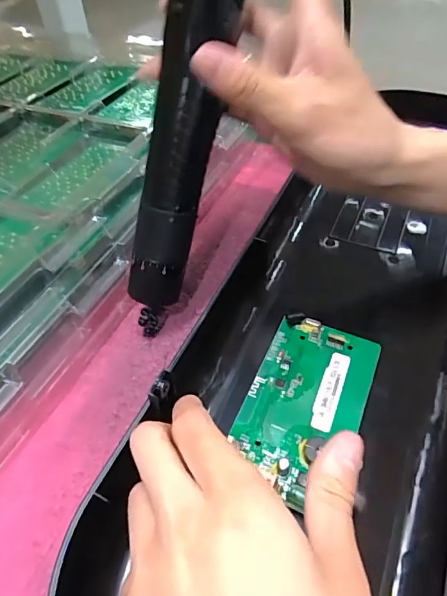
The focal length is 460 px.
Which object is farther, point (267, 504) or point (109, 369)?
point (109, 369)

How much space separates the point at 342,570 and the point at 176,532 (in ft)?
0.19

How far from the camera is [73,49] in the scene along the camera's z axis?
21.38 inches

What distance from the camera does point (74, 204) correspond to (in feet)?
1.01

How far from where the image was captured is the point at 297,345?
0.940 ft

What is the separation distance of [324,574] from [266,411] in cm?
10.2

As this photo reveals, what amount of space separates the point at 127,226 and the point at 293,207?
138mm

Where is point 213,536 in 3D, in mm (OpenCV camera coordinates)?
(-4, 78, 163)

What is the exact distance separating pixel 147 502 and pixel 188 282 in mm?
170

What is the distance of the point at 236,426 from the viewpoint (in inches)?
10.09

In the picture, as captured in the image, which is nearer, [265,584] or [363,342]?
[265,584]

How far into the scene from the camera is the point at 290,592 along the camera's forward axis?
0.15m

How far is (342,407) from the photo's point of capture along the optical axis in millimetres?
264

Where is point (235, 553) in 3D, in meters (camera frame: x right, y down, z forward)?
(0.004, 0.081, 0.157)

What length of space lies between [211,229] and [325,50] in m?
0.17

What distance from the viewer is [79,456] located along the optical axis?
0.836 ft

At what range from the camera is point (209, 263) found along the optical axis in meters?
0.34

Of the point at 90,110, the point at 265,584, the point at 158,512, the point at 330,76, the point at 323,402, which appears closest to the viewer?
the point at 265,584

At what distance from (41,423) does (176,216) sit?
0.14m

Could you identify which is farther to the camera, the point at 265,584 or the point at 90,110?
the point at 90,110

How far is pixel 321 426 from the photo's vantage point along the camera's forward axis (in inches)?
10.01

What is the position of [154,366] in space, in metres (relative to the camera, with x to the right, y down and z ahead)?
(-0.043, 0.041, 0.291)

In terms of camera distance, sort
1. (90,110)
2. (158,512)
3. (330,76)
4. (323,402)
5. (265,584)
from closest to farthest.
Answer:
(265,584)
(158,512)
(330,76)
(323,402)
(90,110)
